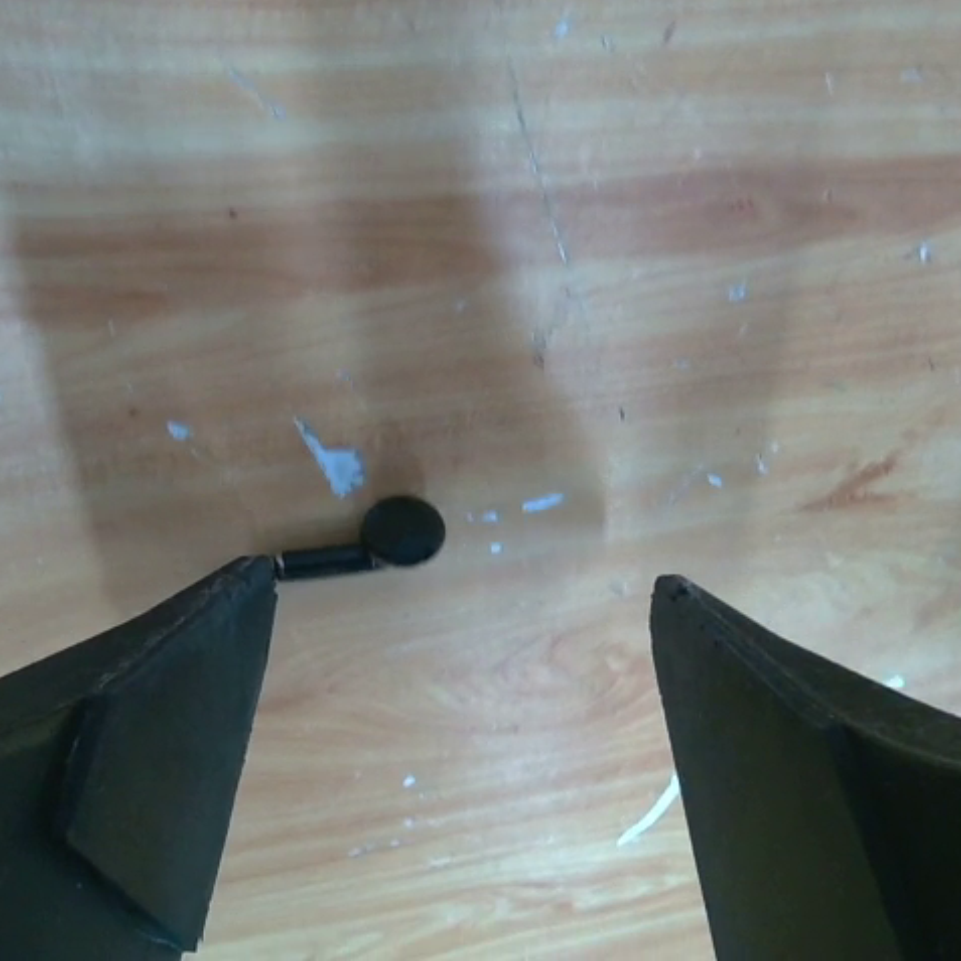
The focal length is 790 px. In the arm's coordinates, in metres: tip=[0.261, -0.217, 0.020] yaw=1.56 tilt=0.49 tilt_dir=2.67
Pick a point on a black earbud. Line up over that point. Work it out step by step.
Black earbud: at (403, 528)
Going straight down, the gripper lands at: (444, 553)
Offset right in the picture ≈ -0.008 m
Offset up in the picture ≈ 0.008 m
Picture right, in the arm's axes = (cos(yaw), sin(yaw)) = (cos(1.56), sin(1.56)) = (0.011, 1.000)
Picture up, in the arm's axes = (-sin(yaw), cos(yaw)) = (-1.000, 0.011)
Move = offset right * picture right + offset up * picture up = -0.008 * (0.011, 1.000) + 0.008 * (-1.000, 0.011) = (-0.008, -0.008) m
New position = tip + move = (0.261, -0.217) + (-0.008, -0.008) = (0.253, -0.225) m
Distance to move = sqrt((-0.008)^2 + (-0.008)^2) = 0.011 m
Lined up before the move (within 0.02 m)? 0.011 < 0.02, so yes
